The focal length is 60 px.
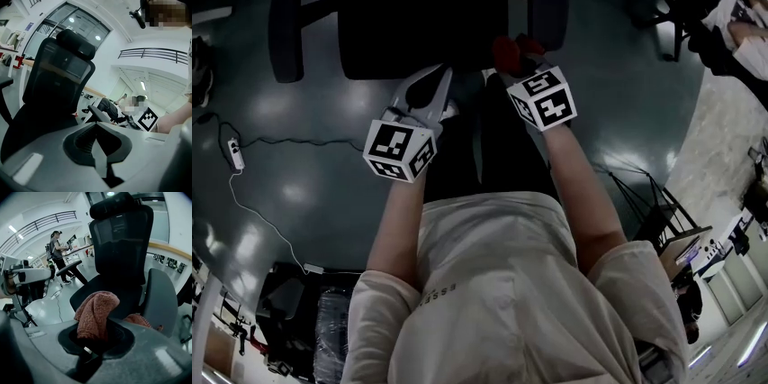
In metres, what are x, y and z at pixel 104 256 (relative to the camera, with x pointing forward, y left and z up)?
(0.455, -0.071, 0.268)

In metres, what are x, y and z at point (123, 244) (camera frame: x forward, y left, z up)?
(0.305, -0.181, 0.291)

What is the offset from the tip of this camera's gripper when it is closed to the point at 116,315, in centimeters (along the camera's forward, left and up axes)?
(18.5, -11.9, -10.2)

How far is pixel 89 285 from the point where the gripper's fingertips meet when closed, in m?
0.45

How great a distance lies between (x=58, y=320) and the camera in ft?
2.80

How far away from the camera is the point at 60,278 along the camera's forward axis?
7.718ft

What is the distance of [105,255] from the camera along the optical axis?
1.444 ft

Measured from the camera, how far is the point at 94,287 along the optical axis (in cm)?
51.3

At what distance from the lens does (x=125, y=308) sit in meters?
0.30

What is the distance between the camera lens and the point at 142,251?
0.25 m

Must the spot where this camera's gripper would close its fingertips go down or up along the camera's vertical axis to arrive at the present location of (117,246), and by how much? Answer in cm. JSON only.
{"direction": "up", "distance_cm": 34.9}

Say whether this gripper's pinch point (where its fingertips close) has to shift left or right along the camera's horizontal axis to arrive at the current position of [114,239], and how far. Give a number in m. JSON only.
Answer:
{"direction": "right", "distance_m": 0.135}

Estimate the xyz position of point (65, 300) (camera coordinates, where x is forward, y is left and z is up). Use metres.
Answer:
(1.183, 0.680, -0.279)

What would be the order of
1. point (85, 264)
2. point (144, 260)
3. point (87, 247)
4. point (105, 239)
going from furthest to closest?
point (85, 264) → point (87, 247) → point (105, 239) → point (144, 260)

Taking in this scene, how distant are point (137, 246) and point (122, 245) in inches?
3.91

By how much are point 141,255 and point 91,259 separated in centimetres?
305.7

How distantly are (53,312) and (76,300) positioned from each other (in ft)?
3.45

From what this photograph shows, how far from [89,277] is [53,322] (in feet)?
4.42

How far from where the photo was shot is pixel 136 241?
0.24m

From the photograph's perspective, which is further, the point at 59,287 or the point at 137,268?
the point at 59,287

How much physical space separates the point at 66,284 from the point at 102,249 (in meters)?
1.65

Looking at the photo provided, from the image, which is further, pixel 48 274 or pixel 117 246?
pixel 117 246

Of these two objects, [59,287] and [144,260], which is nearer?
[144,260]

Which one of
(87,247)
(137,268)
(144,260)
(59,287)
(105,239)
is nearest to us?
(144,260)

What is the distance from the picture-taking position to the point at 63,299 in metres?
1.24

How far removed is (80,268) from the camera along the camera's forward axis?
2.43 m

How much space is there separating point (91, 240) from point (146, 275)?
11.525 feet
